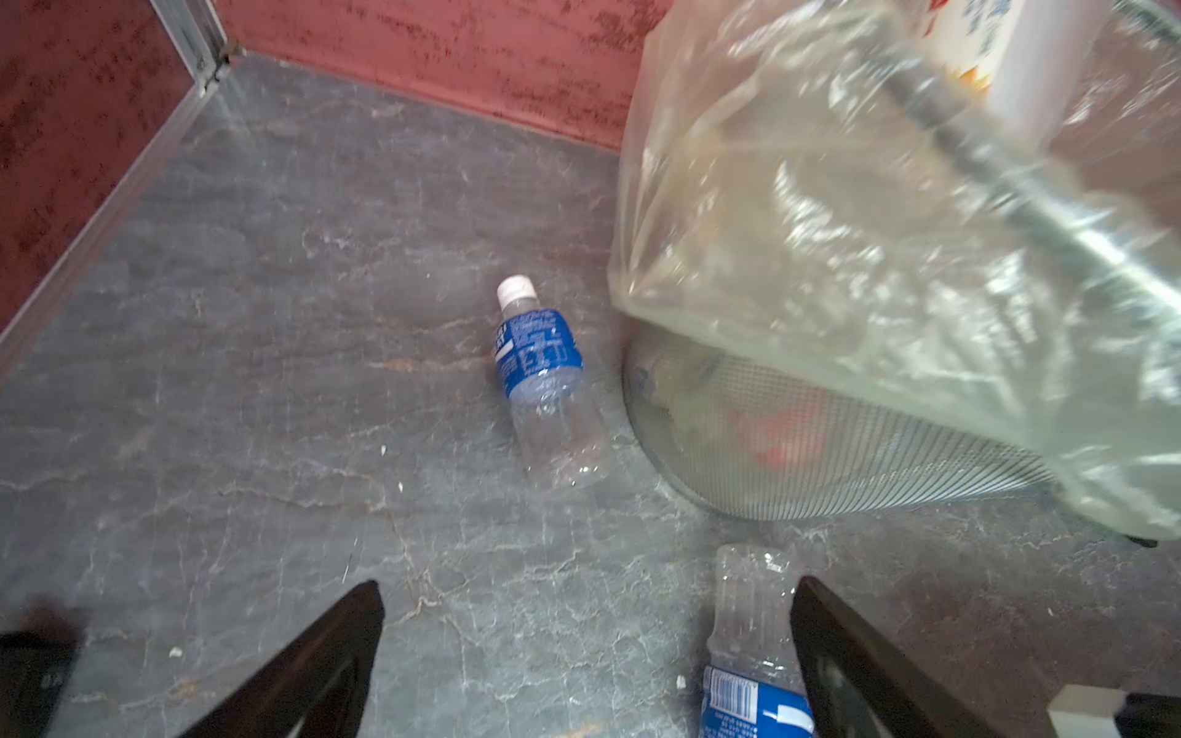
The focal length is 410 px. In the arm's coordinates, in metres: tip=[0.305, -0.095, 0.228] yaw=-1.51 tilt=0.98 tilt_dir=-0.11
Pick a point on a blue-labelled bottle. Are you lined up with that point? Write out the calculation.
Blue-labelled bottle: pixel (563, 439)
Going straight down, the gripper lands at: (509, 603)
Offset right in the picture ≈ 0.035 m
Offset up in the picture ≈ 0.110 m
Picture right, in the arm's axes = (cos(yaw), sin(yaw)) = (cos(-1.51), sin(-1.51)) = (0.061, -0.998)
Picture up, in the arm's axes = (-sin(yaw), cos(yaw)) = (0.998, 0.061)
Move = offset right × picture right + offset up × picture up = 0.035 × (0.061, -0.998) + 0.110 × (0.998, 0.061) = (0.112, -0.028) m
Goal = tip + move = (0.305, -0.095) + (0.112, -0.028) = (0.417, -0.123) m
Length of the move = √(0.112² + (-0.028)²) = 0.115 m
Lined up (within 0.02 m)? 0.115 ≥ 0.02, so no
